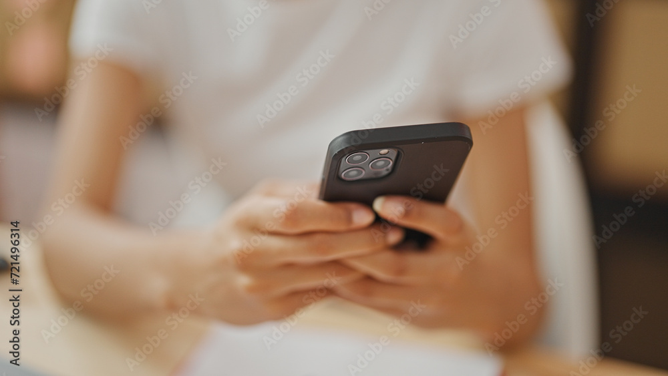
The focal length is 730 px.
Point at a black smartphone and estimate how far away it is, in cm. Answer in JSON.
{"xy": [396, 165], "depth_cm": 38.1}
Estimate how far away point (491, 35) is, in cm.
54.7
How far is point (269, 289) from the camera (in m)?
0.43
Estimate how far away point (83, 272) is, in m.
0.50
